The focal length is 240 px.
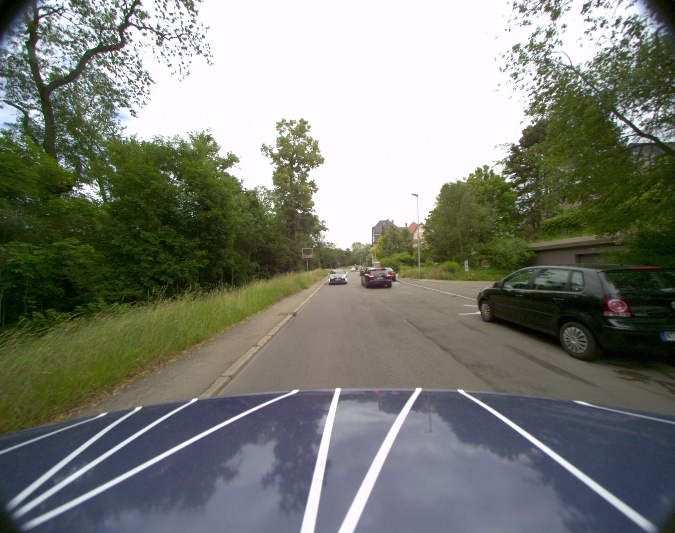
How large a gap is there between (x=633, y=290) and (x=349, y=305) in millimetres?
7952

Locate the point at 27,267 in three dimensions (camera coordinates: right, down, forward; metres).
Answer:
(-9.18, 0.03, 7.14)

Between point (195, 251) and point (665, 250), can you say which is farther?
point (195, 251)

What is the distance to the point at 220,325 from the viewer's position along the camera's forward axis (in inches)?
246

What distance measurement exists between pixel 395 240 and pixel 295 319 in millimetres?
50735

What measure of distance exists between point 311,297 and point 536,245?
2047 centimetres

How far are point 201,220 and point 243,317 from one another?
11794mm

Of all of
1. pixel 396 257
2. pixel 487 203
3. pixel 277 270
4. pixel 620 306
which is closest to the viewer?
pixel 620 306

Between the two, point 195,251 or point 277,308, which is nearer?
point 277,308

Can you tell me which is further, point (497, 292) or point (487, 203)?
point (487, 203)

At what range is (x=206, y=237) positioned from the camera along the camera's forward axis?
1654cm

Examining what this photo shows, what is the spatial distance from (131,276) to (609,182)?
2101cm

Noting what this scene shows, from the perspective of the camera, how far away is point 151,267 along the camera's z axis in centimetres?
1450

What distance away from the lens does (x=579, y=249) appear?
17165mm

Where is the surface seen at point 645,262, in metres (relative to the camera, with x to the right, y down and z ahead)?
(8.53, -0.12, 6.56)

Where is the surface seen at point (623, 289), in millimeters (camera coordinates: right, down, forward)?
(4302, 356, 3554)

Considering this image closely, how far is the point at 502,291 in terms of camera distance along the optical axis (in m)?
5.43

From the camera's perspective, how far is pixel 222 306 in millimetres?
7795

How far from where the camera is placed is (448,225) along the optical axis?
23.9m

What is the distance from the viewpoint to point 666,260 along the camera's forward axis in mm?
5790

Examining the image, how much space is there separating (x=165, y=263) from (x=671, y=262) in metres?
20.8

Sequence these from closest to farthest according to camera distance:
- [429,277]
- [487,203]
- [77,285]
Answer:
[77,285]
[429,277]
[487,203]

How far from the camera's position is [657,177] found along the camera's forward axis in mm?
6362
